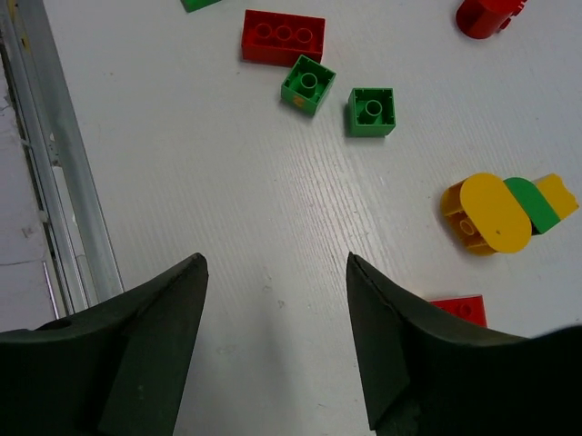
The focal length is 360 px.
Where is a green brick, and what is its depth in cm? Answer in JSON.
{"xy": [306, 86], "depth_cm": 27.2}
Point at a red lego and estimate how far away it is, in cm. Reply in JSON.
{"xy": [275, 38], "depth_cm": 27.8}
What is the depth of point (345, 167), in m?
0.287
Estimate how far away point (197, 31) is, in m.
0.298
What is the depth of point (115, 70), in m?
0.289
